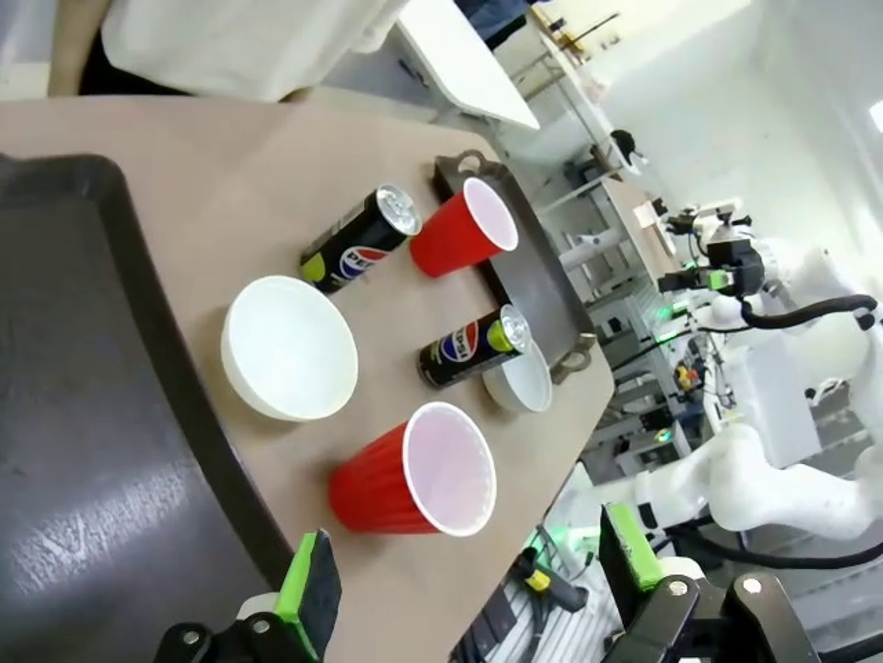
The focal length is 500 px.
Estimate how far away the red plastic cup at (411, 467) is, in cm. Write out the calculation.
True size ~ 11.6 cm
Edges: (343, 464), (494, 471)
Size in the image = sqrt((494 - 343)**2 + (471 - 464)**2) = 151 px
Distance = focal length * true size / size in the image = 500 * 11.6 / 151 = 38.4 cm
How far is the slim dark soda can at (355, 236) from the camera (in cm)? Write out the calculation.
True size ~ 4.6 cm
Edges: (342, 218), (374, 262)
Size in the image = sqrt((374 - 342)**2 + (262 - 218)**2) = 54 px
Distance = focal length * true size / size in the image = 500 * 4.6 / 54 = 42.6 cm
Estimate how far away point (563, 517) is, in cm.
88.3
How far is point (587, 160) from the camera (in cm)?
396.9
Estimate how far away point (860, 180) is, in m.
2.925
